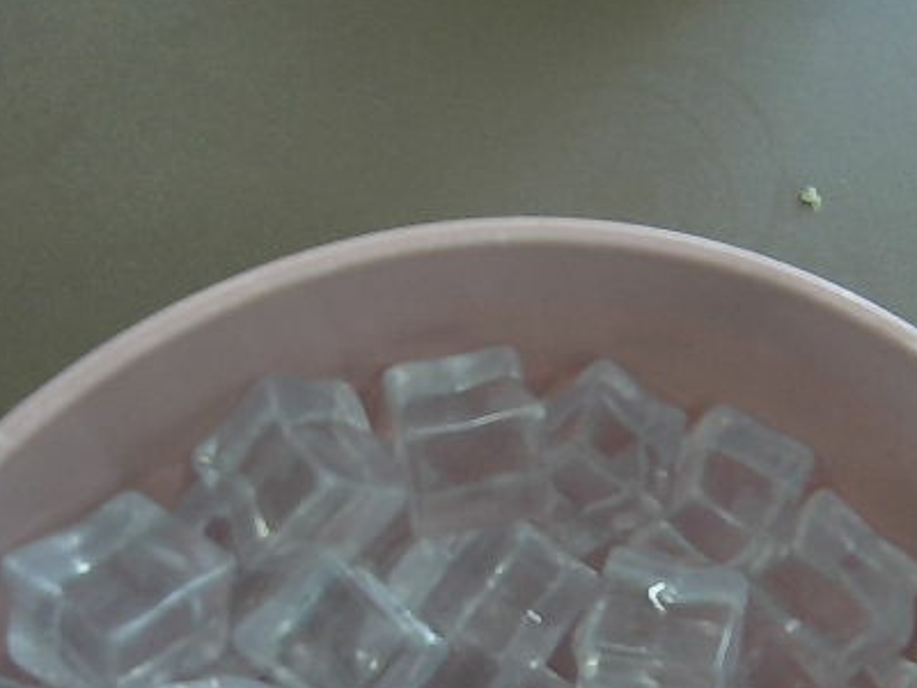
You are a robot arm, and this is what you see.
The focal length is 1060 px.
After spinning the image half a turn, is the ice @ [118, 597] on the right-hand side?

yes

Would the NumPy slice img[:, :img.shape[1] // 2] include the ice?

yes

